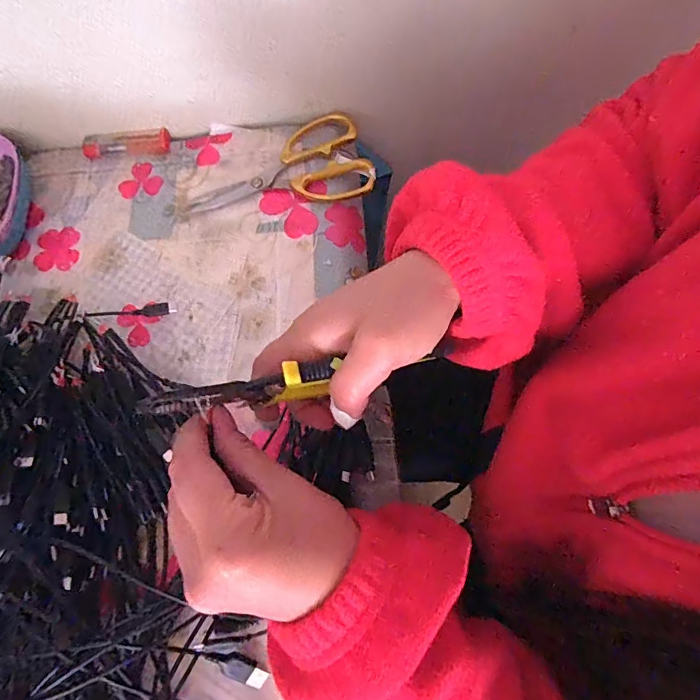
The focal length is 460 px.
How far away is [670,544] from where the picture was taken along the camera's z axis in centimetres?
20.3

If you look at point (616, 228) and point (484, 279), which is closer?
point (484, 279)

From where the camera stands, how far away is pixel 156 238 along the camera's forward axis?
43.3cm

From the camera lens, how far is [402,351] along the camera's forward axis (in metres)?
0.224

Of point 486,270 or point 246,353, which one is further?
point 246,353

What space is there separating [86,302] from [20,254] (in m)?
0.090

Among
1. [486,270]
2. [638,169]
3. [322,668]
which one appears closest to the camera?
[322,668]

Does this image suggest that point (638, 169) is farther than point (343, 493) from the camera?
No

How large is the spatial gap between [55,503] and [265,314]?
0.678 feet

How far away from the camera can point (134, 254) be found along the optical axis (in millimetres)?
431

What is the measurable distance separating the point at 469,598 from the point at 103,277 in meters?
0.397

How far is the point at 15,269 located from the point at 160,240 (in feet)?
0.448

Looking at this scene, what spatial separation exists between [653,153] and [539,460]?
196 millimetres

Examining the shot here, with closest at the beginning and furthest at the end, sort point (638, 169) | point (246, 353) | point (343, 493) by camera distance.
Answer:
point (638, 169)
point (343, 493)
point (246, 353)

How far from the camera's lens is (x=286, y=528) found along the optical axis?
20.0cm

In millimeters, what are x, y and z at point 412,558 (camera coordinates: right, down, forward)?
(29, 98, 216)

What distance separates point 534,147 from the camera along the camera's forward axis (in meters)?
0.559

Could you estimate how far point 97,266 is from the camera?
427mm

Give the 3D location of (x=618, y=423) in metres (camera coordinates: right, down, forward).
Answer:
(0.137, 0.037, 0.235)

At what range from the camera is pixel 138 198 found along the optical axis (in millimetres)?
450

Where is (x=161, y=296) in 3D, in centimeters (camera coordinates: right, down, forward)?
(-16.9, -4.8, 41.4)

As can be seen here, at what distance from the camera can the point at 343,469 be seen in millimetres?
338

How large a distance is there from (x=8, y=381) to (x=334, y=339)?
0.251m
